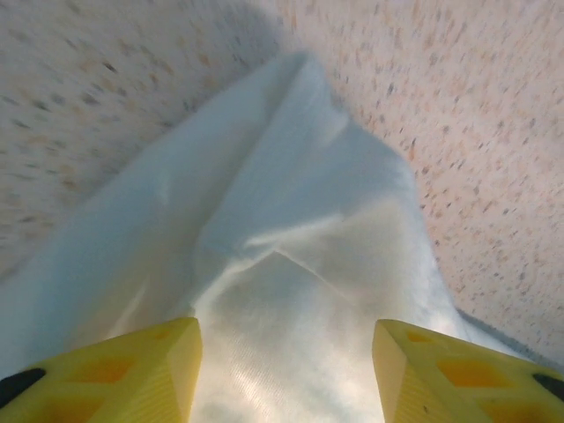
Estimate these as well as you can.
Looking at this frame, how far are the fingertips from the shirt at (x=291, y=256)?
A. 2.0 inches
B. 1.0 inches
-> B
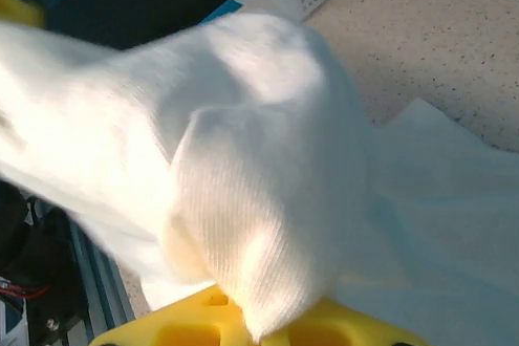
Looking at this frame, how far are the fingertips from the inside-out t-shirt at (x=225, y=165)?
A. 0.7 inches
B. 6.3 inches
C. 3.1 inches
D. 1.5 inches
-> D
